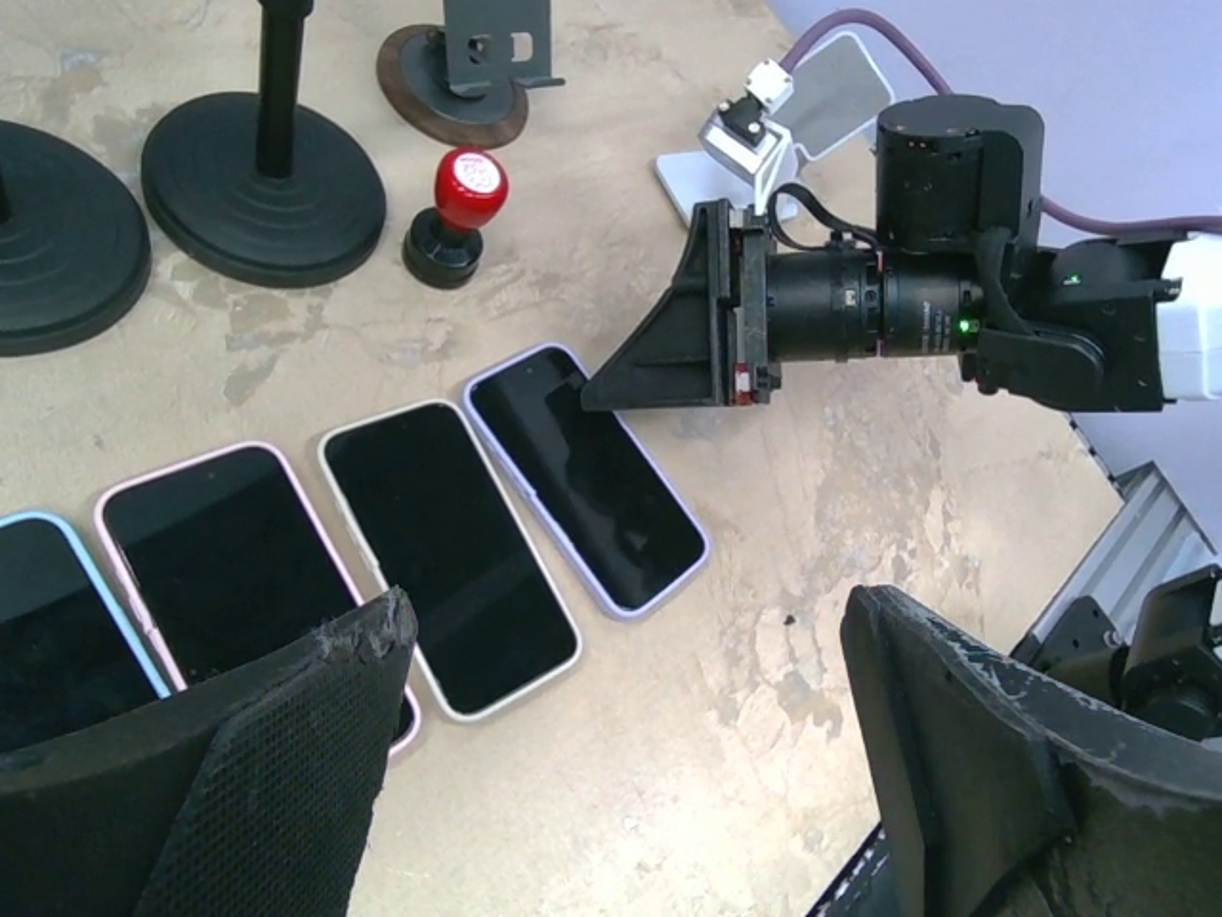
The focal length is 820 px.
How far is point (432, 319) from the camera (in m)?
0.443
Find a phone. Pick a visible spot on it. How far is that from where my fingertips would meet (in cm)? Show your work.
Where the fingertips would meet: at (645, 605), depth ~ 14.8 cm
Phone: at (436, 530), depth ~ 38.8 cm
Forward = object depth - fingertip depth = 38.8 - 14.8 = 24.0 cm
Right of the fingertips ~ -11.1 cm
Down from the fingertips ~ 0.5 cm
Straight-line distance = sqrt(forward**2 + right**2 + down**2) = sqrt(24.0**2 + (-11.1)**2 + 0.5**2) = 26.4 cm
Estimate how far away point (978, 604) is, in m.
0.569
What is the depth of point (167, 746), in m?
0.079
